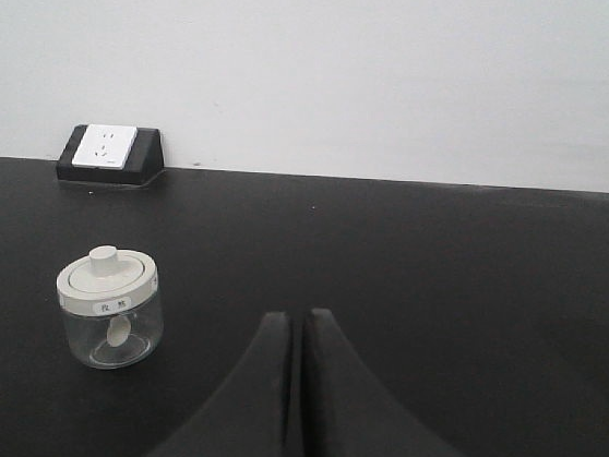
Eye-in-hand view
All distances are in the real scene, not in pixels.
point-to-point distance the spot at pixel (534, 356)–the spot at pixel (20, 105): 87.0 centimetres
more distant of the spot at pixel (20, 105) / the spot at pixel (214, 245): the spot at pixel (20, 105)
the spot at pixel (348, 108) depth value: 82.5 centimetres
